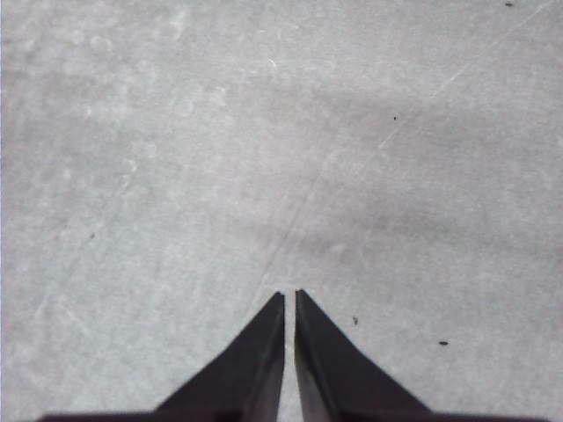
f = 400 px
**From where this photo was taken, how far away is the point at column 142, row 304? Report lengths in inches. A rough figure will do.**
It's 11 inches away.

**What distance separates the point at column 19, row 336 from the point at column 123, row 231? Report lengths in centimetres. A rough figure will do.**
Roughly 10 centimetres.

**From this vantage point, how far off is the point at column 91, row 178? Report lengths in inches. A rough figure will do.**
The depth is 12 inches.

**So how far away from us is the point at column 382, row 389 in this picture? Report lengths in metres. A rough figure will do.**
Its depth is about 0.07 metres.

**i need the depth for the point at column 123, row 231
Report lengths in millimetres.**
287 millimetres.

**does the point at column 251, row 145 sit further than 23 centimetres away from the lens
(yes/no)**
yes

